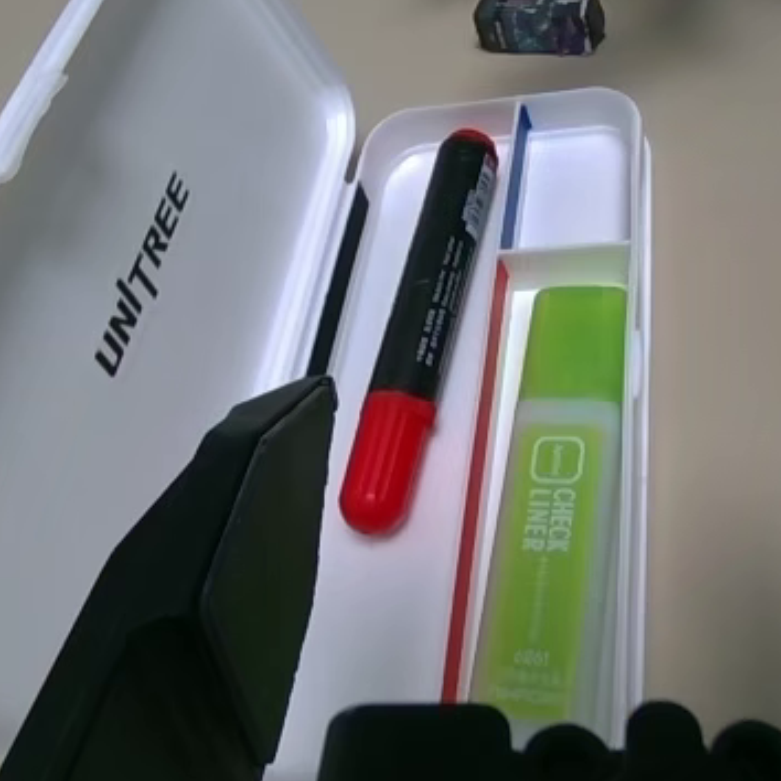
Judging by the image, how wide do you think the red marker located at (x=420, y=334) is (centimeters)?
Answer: I'd estimate 1.7 centimeters.
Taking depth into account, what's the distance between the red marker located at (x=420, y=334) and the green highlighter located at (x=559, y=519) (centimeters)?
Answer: That's roughly 6.2 centimeters.
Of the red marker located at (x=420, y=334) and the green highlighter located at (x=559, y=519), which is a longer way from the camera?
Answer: The red marker is more distant.
